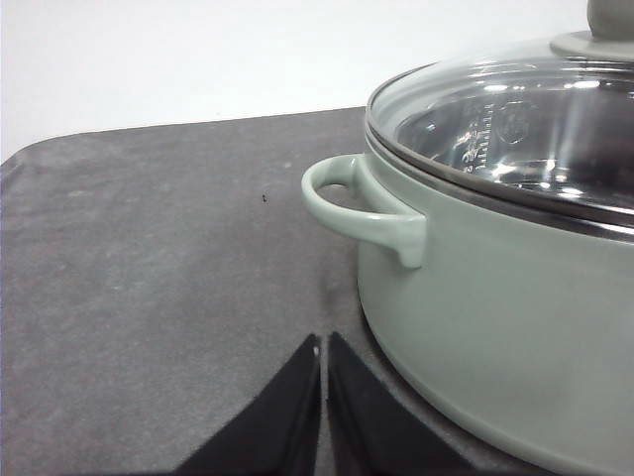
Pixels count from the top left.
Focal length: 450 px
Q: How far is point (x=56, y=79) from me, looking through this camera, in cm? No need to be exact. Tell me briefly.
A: Point (x=56, y=79) sits 65 centimeters from the camera.
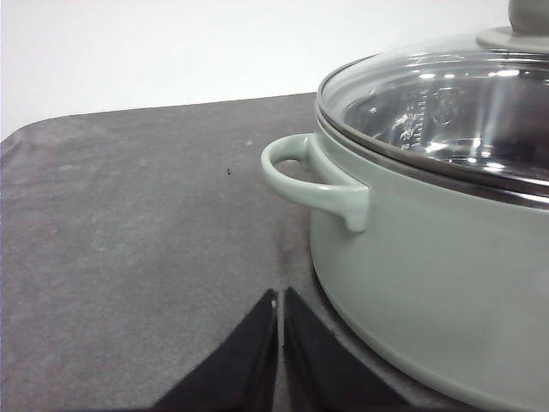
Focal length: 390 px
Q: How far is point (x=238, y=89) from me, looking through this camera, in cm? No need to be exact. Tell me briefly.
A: Point (x=238, y=89) sits 71 centimeters from the camera.
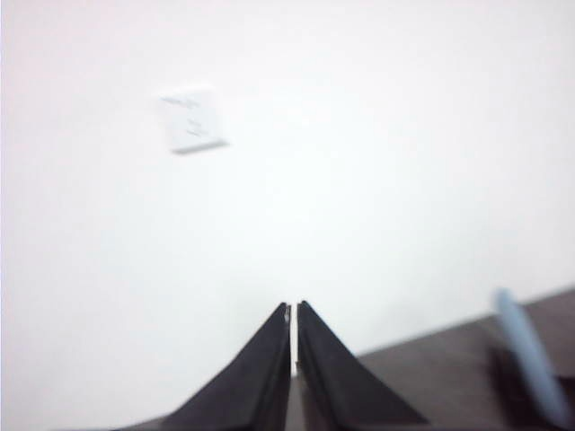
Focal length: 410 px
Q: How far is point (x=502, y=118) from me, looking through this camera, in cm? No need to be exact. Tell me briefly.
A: Point (x=502, y=118) sits 89 centimeters from the camera.
